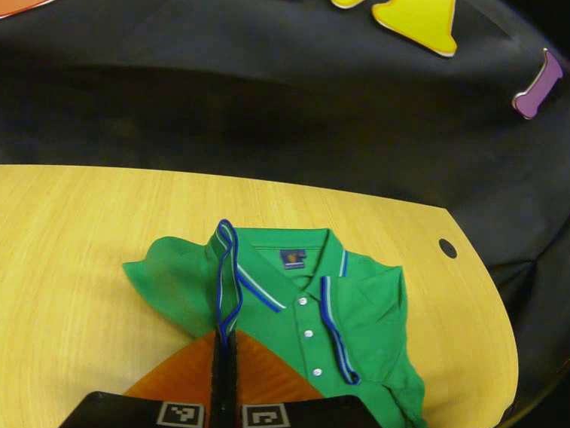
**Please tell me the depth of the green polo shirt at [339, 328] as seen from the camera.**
Approximately 196mm.

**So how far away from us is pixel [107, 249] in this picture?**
Approximately 197mm.

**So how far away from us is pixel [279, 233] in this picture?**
Approximately 260mm.

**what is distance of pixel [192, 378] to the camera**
Approximately 65mm.

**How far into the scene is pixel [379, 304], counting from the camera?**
Approximately 235mm.

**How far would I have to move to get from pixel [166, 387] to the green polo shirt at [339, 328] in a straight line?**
Approximately 174mm.

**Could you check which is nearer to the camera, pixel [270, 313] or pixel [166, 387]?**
Pixel [166, 387].

